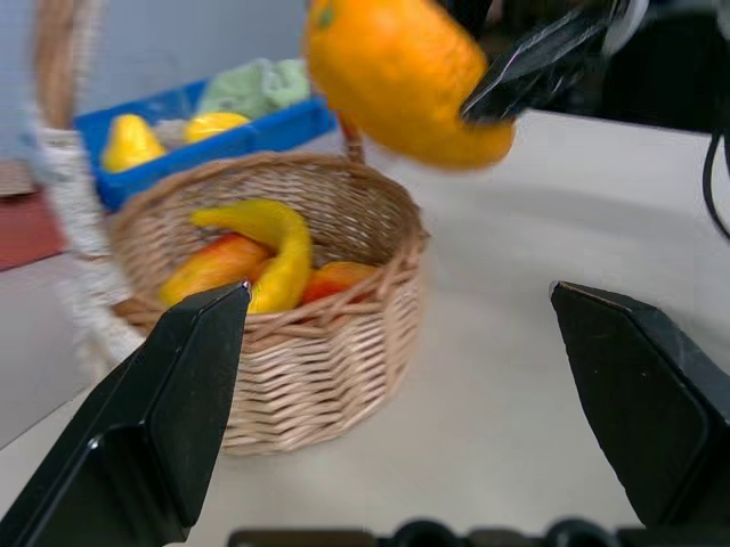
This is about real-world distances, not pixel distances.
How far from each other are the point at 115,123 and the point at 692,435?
566 millimetres

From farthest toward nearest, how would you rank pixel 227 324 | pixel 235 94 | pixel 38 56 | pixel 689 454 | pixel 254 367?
pixel 235 94 > pixel 254 367 > pixel 38 56 > pixel 227 324 > pixel 689 454

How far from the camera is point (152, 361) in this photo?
0.220ft

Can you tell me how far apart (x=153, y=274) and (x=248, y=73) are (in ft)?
1.43

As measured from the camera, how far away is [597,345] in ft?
0.28

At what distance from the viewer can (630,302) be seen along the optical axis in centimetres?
7.9

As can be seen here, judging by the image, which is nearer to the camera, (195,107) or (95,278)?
(95,278)

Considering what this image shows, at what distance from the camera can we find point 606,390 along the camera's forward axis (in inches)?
3.24

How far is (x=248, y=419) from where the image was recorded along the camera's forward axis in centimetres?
22.3

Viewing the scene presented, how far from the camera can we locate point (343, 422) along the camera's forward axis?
0.25 m

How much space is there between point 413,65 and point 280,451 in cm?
20.1

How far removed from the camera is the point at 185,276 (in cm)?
31.6

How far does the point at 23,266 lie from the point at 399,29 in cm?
45.1

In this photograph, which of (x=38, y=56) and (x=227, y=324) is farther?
(x=38, y=56)

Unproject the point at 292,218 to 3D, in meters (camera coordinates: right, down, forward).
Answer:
(-0.047, -0.039, 0.308)

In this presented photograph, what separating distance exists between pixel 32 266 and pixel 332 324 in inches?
15.18

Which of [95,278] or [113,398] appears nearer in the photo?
[113,398]

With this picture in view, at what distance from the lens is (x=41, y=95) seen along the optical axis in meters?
0.16

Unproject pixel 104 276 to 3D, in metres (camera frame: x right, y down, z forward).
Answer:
(-0.108, 0.001, 0.188)

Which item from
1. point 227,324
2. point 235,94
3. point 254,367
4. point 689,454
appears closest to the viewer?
point 689,454

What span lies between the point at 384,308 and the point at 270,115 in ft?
1.33

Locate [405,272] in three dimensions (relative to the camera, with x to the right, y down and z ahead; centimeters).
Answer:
(2.2, -0.1, 23.1)

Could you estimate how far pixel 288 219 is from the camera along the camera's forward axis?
0.31 m
